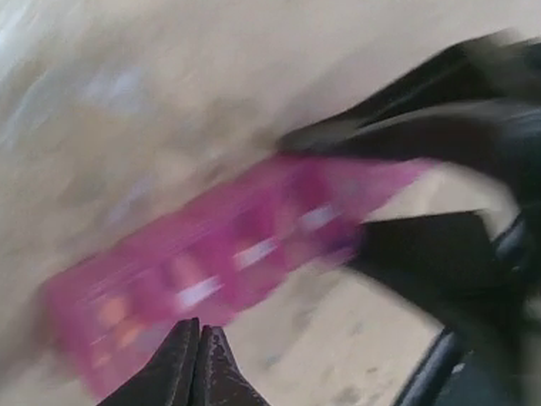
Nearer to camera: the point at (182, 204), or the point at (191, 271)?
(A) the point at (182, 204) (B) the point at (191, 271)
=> B
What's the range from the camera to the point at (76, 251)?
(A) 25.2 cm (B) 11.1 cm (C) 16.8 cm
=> C
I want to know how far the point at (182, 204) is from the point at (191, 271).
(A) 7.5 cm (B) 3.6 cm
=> B
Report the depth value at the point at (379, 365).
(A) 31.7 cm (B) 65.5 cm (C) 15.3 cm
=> A
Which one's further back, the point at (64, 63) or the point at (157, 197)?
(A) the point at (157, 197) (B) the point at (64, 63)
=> A
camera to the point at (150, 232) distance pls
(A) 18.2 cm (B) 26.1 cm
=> A
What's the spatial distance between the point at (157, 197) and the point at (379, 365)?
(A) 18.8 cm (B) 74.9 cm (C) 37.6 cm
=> A
